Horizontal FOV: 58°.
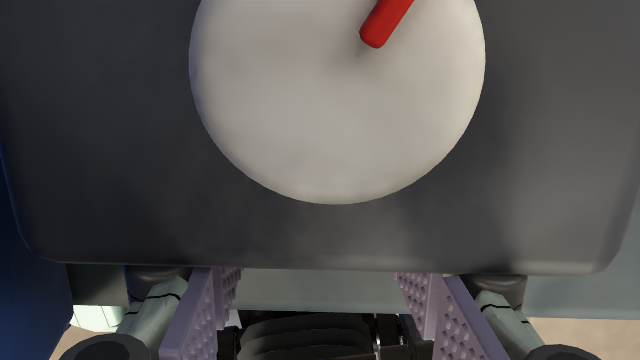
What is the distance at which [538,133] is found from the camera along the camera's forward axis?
0.099 m

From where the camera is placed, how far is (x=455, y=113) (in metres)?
0.070

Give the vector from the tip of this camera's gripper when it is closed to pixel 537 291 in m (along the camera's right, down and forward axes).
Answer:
(0.062, 0.012, 0.033)

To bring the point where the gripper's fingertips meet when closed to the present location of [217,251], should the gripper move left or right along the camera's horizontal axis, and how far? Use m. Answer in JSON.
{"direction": "left", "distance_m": 0.022}

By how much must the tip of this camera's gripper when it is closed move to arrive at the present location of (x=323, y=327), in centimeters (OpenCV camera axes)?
(0.1, 13.5, 47.7)

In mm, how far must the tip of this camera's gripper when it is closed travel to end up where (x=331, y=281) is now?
32

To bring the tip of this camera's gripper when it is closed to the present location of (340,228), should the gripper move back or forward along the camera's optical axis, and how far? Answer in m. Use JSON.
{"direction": "back", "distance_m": 0.030}

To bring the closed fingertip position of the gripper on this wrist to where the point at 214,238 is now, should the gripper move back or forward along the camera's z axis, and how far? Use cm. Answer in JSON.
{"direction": "back", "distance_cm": 3.0}

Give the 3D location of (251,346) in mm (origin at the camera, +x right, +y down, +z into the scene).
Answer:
(-71, 173, 605)

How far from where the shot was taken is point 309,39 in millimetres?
66

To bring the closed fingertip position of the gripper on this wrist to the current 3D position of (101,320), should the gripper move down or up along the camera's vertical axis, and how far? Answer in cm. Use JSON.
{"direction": "down", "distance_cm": 16.4}

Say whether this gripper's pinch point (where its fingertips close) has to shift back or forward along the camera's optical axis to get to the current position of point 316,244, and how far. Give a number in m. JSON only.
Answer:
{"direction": "back", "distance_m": 0.029}

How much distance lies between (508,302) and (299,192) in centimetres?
6.1

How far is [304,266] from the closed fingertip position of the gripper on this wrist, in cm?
2.6

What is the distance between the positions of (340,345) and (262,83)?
1.795 ft

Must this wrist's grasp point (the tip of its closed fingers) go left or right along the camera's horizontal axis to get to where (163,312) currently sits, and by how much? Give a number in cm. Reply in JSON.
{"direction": "left", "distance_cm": 3.1}

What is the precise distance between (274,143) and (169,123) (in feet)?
0.110

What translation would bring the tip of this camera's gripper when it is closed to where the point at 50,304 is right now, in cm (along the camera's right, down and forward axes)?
(-7.3, 1.2, 1.5)

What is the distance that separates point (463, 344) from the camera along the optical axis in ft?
0.348

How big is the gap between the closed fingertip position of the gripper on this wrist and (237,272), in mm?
25
